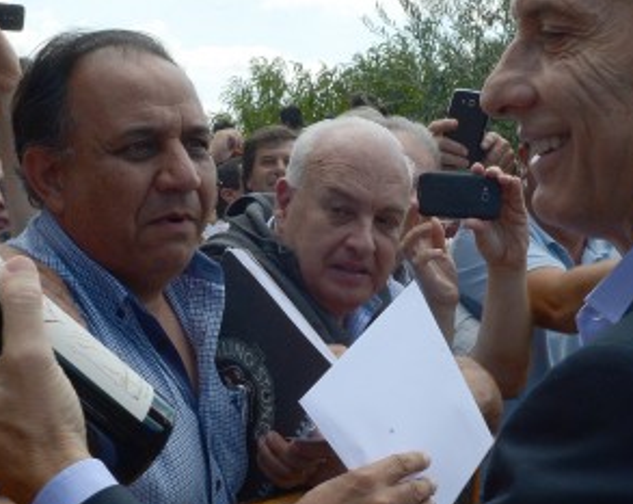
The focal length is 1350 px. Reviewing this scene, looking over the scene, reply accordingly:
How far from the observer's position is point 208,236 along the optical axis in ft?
12.9

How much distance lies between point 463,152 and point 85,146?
2061 mm

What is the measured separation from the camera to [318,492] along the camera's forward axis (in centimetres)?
233

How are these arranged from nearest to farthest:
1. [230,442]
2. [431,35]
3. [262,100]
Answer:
1. [230,442]
2. [431,35]
3. [262,100]

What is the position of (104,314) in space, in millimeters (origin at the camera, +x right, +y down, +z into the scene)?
(-414, 123, 2613)

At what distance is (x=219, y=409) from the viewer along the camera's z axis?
2688 millimetres

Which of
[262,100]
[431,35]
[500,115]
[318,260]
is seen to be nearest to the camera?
[500,115]

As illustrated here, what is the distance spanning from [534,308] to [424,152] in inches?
49.1

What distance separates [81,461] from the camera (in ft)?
4.89

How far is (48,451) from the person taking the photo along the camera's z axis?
4.84 ft

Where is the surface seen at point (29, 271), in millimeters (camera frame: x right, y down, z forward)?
(-316, 21, 1462)

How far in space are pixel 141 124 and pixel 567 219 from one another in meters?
1.18

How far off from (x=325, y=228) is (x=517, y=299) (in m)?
0.59

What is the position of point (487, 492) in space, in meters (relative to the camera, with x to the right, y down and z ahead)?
(0.20, 0.28, 1.58)

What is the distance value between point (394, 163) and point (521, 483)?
253 cm

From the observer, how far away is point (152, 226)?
2.77 m

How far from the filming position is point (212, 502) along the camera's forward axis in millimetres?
2582

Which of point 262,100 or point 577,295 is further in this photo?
point 262,100

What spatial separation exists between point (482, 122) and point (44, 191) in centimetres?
214

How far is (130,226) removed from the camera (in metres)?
2.76

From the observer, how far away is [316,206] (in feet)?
12.4

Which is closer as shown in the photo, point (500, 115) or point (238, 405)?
point (500, 115)

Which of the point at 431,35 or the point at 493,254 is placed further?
the point at 431,35
